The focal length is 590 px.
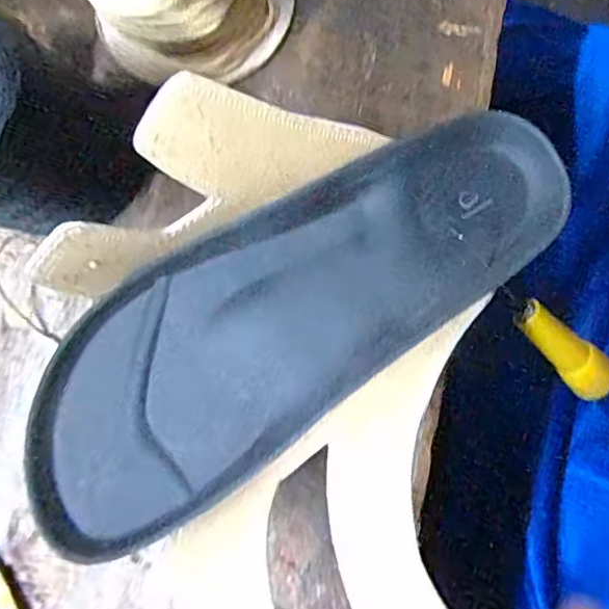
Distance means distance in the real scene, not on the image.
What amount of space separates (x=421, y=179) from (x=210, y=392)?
141 mm

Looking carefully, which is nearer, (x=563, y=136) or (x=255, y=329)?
(x=255, y=329)

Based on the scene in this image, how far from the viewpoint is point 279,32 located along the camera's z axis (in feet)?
1.000

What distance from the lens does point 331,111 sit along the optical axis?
11.93 inches

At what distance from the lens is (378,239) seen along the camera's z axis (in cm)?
27.9

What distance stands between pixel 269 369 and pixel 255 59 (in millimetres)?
159

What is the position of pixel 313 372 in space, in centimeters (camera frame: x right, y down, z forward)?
(0.6, 2.9, 28.4)

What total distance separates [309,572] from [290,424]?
0.230 ft

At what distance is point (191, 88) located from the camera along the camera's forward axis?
22.6 centimetres

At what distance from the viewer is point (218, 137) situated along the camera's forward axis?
0.242 metres

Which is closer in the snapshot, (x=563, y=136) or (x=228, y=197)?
(x=228, y=197)

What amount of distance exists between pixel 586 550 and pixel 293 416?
22.8 cm

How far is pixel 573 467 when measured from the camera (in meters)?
0.408

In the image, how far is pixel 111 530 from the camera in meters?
0.293

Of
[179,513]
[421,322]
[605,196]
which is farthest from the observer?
[605,196]

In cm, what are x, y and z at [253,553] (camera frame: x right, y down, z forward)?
(-1.5, 8.7, 24.2)

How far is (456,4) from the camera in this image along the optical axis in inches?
11.42

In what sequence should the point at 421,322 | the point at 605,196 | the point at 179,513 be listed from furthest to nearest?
the point at 605,196
the point at 179,513
the point at 421,322

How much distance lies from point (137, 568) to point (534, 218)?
244 mm

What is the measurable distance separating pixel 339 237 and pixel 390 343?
2.24 inches

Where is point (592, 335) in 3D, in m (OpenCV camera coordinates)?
(0.198, 0.021, 0.386)

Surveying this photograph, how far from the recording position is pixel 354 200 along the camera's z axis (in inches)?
11.15
